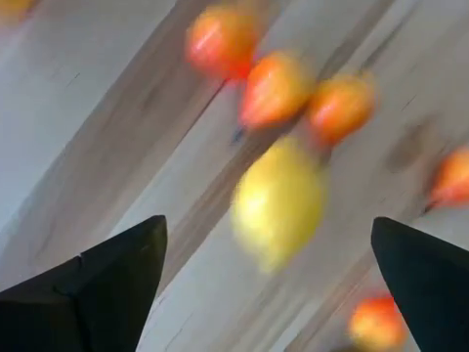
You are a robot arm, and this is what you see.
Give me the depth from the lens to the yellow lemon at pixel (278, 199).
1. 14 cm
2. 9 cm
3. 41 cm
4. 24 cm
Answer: 1.
